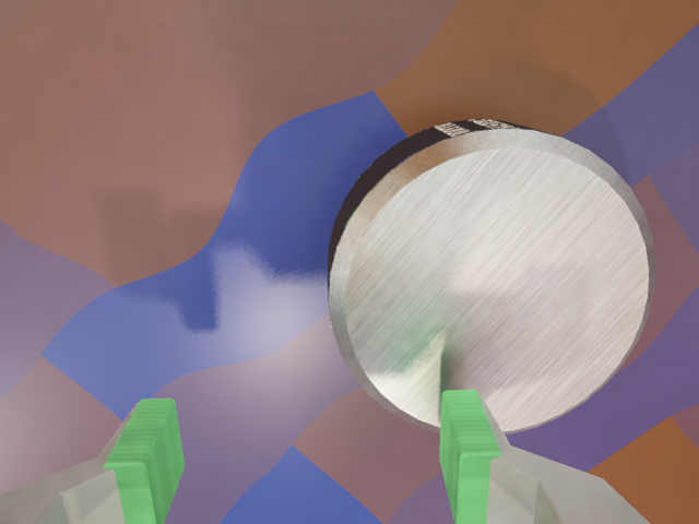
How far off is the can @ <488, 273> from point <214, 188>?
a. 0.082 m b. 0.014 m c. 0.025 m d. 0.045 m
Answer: a
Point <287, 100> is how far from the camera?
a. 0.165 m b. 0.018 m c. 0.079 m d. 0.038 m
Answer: a
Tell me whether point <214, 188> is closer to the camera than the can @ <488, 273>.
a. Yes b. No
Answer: b
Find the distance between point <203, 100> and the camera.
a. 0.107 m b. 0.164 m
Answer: b
